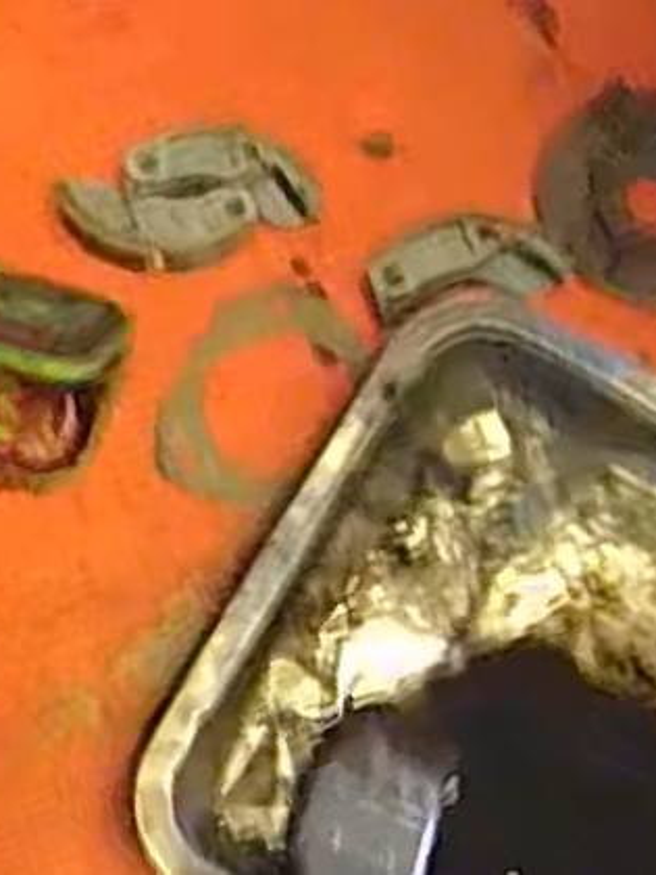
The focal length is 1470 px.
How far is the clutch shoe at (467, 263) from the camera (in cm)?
62.1
